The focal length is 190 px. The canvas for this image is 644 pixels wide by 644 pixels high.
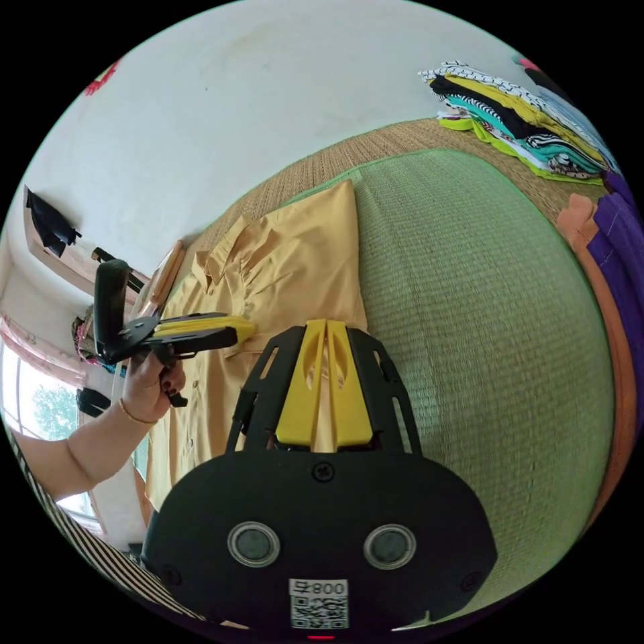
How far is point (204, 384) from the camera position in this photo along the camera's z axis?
0.290m

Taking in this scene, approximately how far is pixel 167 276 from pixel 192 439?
783mm

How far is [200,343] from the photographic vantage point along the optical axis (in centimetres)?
18.7

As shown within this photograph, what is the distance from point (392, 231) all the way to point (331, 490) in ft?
0.866

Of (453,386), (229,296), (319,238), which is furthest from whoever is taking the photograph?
(229,296)

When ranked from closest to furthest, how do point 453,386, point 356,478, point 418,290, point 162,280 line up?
point 356,478
point 453,386
point 418,290
point 162,280

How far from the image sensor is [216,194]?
1.995ft

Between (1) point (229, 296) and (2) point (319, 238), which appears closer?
(2) point (319, 238)

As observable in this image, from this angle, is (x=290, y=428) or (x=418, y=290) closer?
(x=290, y=428)

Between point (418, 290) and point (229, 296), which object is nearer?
point (418, 290)

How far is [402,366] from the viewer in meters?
0.160

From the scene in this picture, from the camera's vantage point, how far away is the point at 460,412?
0.122 meters

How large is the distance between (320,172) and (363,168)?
14.5 centimetres

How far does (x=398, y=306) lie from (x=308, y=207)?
264 mm

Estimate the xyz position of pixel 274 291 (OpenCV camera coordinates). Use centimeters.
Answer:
(-7.4, -5.1, 26.4)

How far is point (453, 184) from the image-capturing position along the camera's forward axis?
0.201 metres

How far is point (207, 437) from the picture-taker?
23.7 centimetres

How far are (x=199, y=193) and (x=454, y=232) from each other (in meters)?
0.934

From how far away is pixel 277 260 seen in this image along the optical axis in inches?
11.61

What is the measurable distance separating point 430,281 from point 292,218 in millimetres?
287

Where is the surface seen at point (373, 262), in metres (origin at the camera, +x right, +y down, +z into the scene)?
(0.060, -0.079, 0.218)

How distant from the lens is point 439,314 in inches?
6.35

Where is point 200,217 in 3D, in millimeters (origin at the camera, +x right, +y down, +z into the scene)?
(-602, -527, 698)
